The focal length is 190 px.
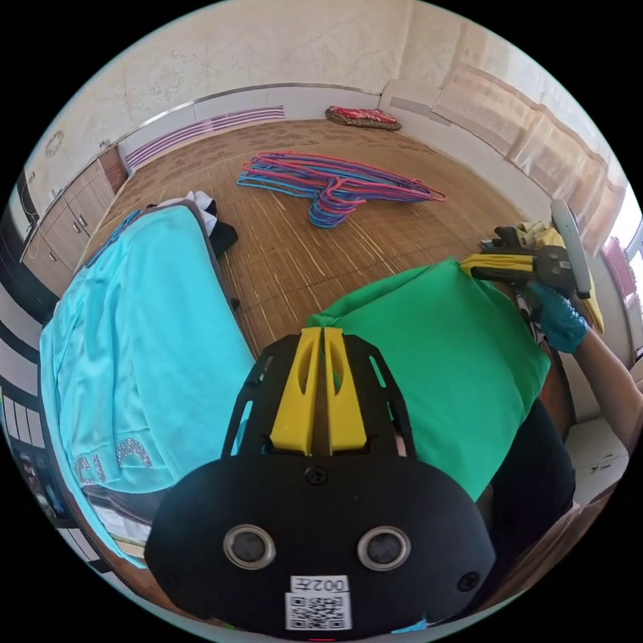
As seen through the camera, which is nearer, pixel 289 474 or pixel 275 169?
pixel 289 474

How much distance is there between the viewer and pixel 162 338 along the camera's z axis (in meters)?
0.161

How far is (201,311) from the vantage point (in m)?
0.190

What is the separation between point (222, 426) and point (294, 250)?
0.264 metres

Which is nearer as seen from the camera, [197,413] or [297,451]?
[297,451]

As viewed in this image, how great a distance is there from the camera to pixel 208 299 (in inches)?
7.78

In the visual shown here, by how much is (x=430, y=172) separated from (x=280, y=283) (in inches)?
34.65

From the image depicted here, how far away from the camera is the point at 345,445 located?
0.060 metres

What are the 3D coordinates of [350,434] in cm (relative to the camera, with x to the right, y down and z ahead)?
(0.9, 3.9, 6.3)

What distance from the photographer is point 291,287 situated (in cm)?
26.0

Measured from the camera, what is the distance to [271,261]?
278mm

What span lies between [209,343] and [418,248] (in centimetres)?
38.0

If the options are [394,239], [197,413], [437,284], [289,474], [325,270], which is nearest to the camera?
[289,474]

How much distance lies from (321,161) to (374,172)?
136 mm

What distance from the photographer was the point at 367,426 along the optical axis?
0.065 metres

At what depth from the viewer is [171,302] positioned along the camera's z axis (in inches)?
6.96

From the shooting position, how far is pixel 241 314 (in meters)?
0.236

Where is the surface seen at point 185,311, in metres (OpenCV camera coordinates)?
(-0.160, -0.018, 0.182)

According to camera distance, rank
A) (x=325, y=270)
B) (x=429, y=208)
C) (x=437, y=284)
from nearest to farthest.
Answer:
(x=437, y=284) → (x=325, y=270) → (x=429, y=208)

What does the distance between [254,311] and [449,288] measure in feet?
0.888

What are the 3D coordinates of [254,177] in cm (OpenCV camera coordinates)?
(-18.0, -37.9, 37.0)

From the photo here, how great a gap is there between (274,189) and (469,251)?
1.603 feet
